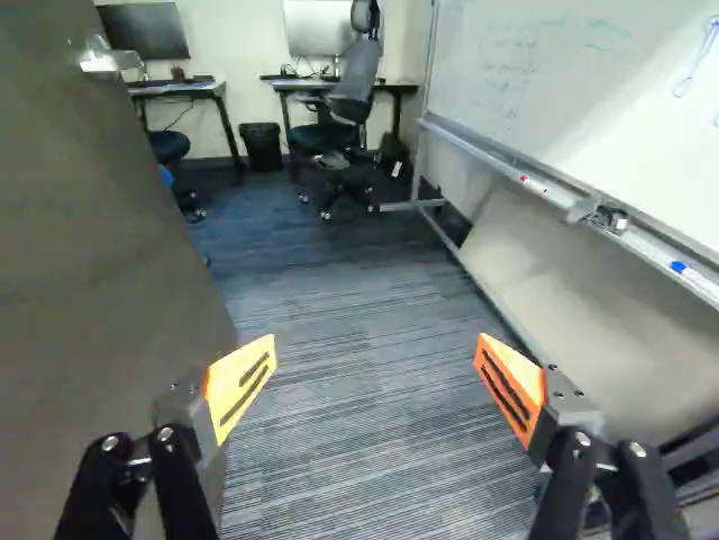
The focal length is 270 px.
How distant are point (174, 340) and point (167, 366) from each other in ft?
0.226

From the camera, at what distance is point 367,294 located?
1458 millimetres

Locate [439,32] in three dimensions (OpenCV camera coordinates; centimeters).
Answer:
(37.5, -130.6, 138.9)

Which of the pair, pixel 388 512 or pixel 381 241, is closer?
pixel 388 512

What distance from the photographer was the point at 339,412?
99.2 centimetres

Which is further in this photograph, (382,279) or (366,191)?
(366,191)

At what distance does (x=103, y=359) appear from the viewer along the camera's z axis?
42.3 cm

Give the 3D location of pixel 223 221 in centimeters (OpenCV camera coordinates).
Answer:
(-109.5, -44.5, 200.9)

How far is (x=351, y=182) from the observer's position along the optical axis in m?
2.487

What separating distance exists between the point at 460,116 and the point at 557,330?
109.8cm

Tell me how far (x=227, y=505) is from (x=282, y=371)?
441mm

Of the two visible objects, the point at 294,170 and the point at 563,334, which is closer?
the point at 563,334

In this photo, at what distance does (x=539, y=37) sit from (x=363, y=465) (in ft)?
4.929

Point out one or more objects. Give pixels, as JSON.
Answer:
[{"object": "grey mesh office chair", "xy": [355, 84]}]

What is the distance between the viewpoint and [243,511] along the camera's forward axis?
2.524 feet

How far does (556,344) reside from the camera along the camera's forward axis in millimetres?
1084

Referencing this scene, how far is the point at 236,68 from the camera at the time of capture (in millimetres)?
2358

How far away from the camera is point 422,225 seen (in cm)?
202.9
